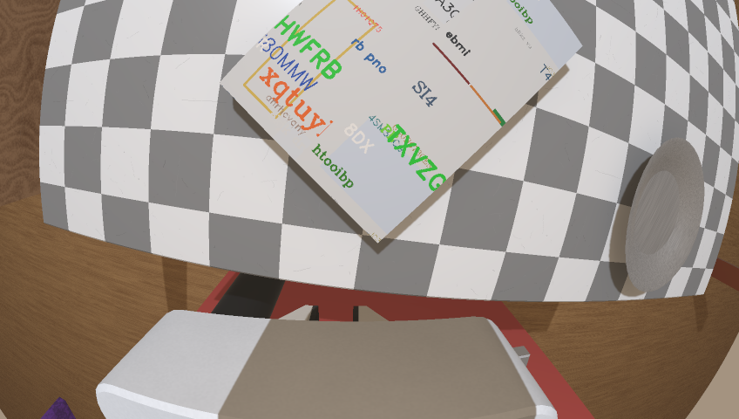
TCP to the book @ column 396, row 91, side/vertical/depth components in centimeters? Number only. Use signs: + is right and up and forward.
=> 3.2, 10.3, 5.9
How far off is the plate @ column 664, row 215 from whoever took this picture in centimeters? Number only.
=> 22.4
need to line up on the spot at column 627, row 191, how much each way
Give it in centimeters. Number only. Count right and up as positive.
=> 25.6, 4.3
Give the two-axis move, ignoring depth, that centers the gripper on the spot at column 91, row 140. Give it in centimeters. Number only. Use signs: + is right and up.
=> -21.4, 9.0
